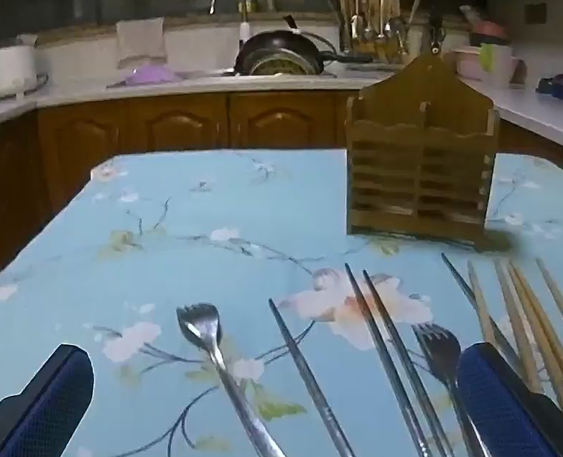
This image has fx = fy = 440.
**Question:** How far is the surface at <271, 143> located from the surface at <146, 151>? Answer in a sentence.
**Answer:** Measured in 3D, the distance from the surface at <271, 143> to the surface at <146, 151> is 1.4 feet.

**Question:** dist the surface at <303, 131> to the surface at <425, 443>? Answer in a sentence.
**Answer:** The actual distance between the surface at <303, 131> and the surface at <425, 443> is close to 4.3 feet.

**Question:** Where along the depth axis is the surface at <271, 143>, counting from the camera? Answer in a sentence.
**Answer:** From the lens, the surface at <271, 143> is about 4.8 feet away.

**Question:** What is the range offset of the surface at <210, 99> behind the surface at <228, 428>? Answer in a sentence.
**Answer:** The distance from the camera to the surface at <210, 99> exceeds that to the surface at <228, 428> by 3.8 feet.

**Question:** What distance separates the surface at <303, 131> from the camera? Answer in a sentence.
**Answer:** The surface at <303, 131> lies at roughly 4.8 feet from the camera.

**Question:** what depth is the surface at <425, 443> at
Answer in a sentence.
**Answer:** Along the camera's viewing axis, the surface at <425, 443> is 0.7 feet out.

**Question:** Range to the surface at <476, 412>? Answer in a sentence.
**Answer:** In this image, the depth of the surface at <476, 412> is roughly 0.3 feet.

